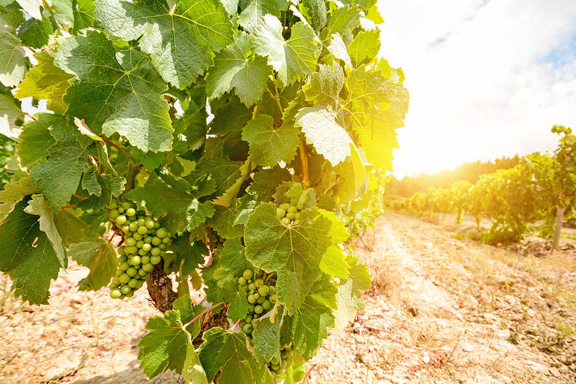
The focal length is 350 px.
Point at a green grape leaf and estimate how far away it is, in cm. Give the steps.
Pixel: (115, 92)
Edges: (64, 42), (170, 147)
Apparent span = √((170 − 64)² + (147 − 42)²) = 149 px
Physical span ≈ 18.3 cm
Depth = focal length × physical span ÷ apparent span = 350 × 18.3 ÷ 149 = 43.0 cm
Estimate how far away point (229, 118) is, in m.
0.586
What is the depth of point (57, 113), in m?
0.481
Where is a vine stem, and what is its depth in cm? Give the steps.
Pixel: (304, 163)
Edges: (302, 136), (306, 189)
Apparent span = √((306 − 302)² + (189 − 136)²) = 53 px
Physical span ≈ 7.6 cm
Depth = focal length × physical span ÷ apparent span = 350 × 7.6 ÷ 53 = 50.2 cm
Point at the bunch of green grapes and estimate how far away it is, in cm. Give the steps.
Pixel: (136, 247)
Edges: (131, 296), (139, 206)
Apparent span = √((139 − 131)² + (296 − 206)²) = 90 px
Physical span ≈ 14.5 cm
Depth = focal length × physical span ÷ apparent span = 350 × 14.5 ÷ 90 = 56.4 cm
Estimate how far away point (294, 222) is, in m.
0.436
